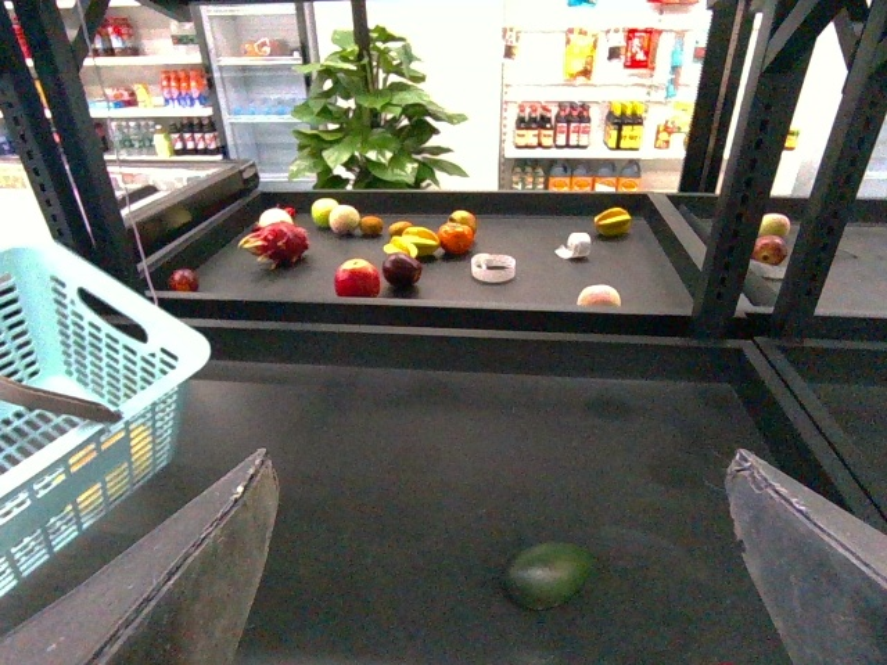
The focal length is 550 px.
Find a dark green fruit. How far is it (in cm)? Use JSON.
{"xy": [550, 574], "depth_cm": 52.9}
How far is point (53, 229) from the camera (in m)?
0.951
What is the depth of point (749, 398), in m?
0.782
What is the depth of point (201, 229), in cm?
138.0
